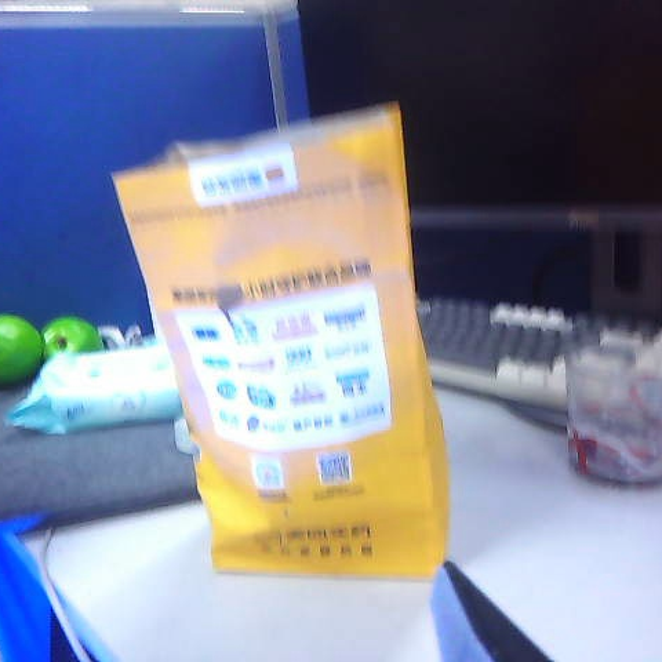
| the yellow paper bag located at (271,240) distance from fingertips | 9.5 in |
